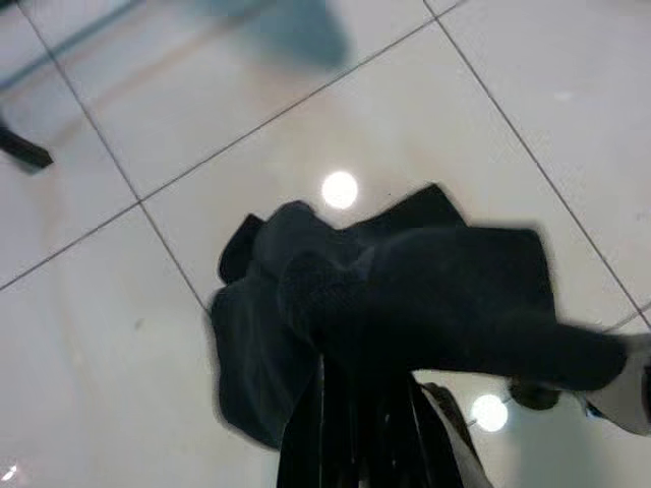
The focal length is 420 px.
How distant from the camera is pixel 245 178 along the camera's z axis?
66.6 centimetres

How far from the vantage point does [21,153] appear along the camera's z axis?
64.3 cm

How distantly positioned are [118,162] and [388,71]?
47.9 centimetres

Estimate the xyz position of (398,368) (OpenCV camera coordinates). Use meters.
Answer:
(0.013, 0.023, 0.076)

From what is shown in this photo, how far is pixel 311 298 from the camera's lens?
3.18 inches

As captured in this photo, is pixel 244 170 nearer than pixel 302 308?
No

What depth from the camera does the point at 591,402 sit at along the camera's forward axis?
420 millimetres

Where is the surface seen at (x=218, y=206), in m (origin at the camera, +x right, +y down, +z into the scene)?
(-0.178, -0.066, 0.665)

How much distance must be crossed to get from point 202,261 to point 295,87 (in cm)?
32.5

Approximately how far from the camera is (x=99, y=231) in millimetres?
675

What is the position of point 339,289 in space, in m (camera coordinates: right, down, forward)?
(0.002, 0.008, 0.081)

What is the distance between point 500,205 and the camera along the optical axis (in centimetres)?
65.5

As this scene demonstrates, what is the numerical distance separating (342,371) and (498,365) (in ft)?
0.10

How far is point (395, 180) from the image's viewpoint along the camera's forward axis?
658 millimetres

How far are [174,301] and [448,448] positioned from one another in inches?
25.20

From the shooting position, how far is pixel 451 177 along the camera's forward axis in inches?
25.90

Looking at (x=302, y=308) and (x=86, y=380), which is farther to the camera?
(x=86, y=380)

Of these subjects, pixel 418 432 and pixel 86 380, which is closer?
pixel 418 432

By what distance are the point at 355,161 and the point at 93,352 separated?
516mm

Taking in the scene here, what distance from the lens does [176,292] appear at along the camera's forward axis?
65.4 cm
